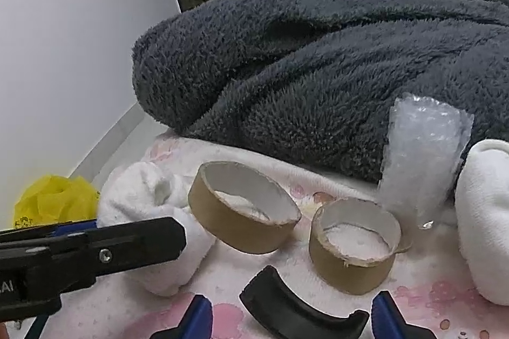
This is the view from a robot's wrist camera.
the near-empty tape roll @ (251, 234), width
5.3 centimetres
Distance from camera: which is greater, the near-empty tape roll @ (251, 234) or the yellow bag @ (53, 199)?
The yellow bag
